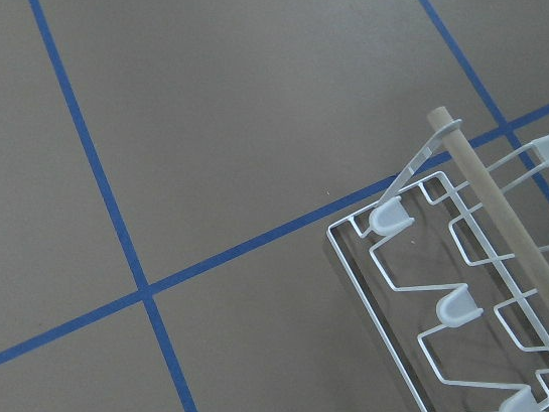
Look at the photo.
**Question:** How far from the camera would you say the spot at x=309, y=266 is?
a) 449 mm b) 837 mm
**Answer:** a)

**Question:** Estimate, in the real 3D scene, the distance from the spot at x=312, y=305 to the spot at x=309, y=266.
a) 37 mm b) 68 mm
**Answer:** a)

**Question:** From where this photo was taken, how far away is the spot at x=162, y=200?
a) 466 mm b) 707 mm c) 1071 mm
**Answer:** a)

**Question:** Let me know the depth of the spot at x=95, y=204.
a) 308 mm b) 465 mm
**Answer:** b)

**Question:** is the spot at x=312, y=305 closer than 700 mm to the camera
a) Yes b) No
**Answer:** a)

